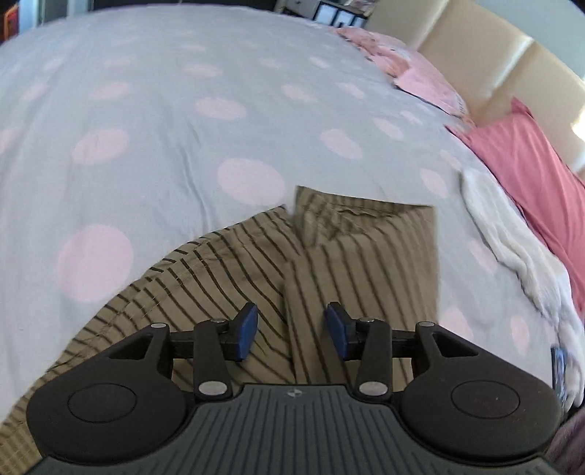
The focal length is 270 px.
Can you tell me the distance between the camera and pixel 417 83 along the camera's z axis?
0.763 metres

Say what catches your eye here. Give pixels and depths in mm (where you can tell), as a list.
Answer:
- pink cloth [527,160]
- cream headboard [475,54]: 752 mm
- striped garment [329,277]
- bed [182,91]: 341 mm

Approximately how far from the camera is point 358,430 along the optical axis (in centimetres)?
4.4

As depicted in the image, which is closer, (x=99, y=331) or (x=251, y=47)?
(x=99, y=331)

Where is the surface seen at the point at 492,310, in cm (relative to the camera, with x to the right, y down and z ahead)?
(27.9, 10.0, 30.2)

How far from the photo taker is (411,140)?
502 millimetres

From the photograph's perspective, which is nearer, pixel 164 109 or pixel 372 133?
pixel 164 109

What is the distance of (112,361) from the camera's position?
0.058 metres

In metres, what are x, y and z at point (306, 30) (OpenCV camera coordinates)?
(0.039, -0.868, 0.866)

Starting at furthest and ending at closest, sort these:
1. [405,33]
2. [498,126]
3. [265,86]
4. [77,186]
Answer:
[405,33], [498,126], [265,86], [77,186]

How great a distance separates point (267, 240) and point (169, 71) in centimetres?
39.5

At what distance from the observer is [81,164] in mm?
213

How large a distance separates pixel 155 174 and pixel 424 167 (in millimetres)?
439

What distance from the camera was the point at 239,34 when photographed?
0.595m

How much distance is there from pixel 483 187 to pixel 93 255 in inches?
24.49

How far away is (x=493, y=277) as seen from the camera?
0.343 metres

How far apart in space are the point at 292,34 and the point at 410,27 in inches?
29.08

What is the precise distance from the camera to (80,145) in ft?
0.735
